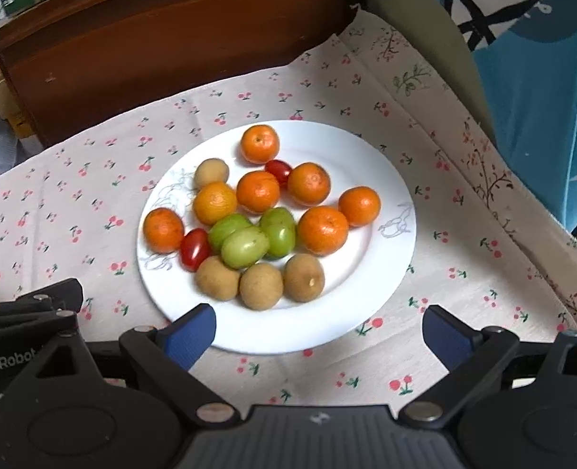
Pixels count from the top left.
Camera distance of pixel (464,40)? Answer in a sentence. The camera sees pixel (464,40) at a depth of 19.4cm.
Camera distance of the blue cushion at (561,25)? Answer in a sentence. The camera sees the blue cushion at (561,25) at a depth of 11.0cm.
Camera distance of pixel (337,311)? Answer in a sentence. The camera sees pixel (337,311) at a depth of 21.2cm.
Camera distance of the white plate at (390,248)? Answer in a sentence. The camera sees the white plate at (390,248) at a depth of 23.2cm.
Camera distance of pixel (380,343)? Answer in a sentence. The camera sees pixel (380,343) at a depth of 20.7cm.
